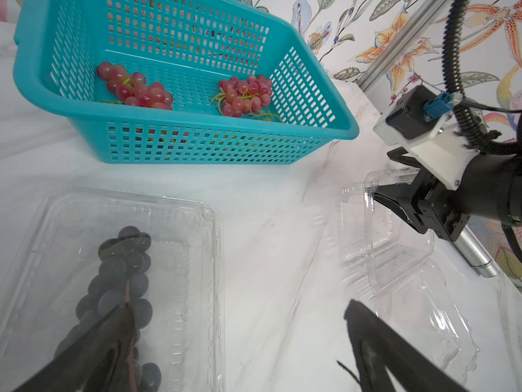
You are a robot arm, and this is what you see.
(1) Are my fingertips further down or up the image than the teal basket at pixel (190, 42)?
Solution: Down.
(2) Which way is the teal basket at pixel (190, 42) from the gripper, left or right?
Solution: Left.
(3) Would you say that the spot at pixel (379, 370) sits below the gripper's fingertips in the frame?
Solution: Yes.
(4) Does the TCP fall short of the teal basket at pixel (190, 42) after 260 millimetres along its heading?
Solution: yes
